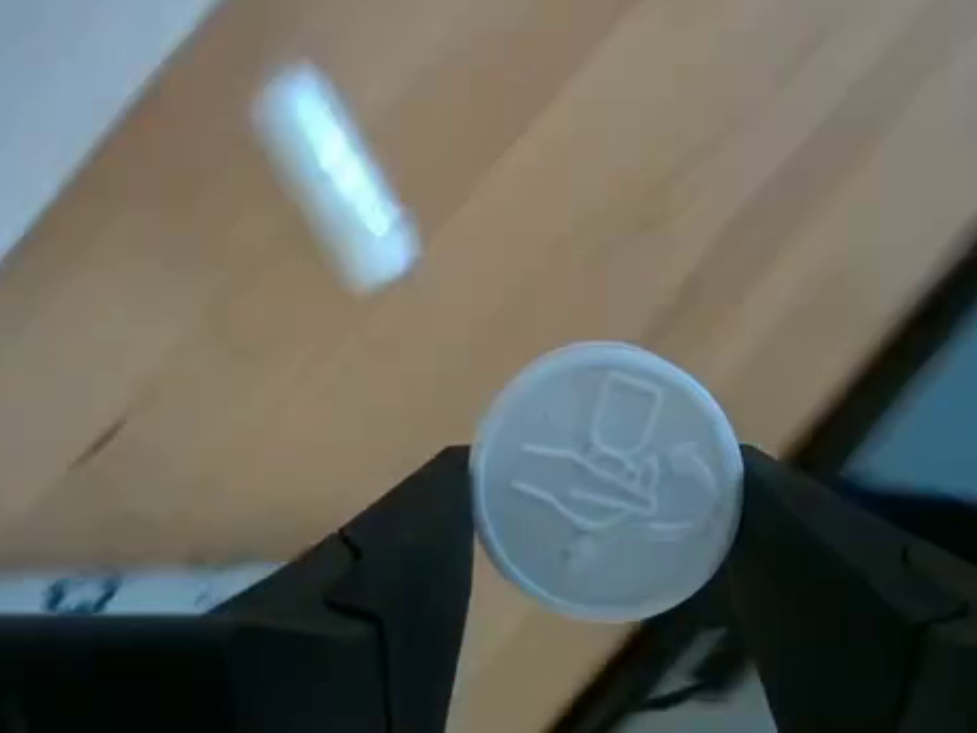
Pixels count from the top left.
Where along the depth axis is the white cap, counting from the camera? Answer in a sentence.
From where the picture was taken, the white cap is about 0.097 m away.
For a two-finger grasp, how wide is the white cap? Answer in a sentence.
Measured across, the white cap comes to 0.039 m.
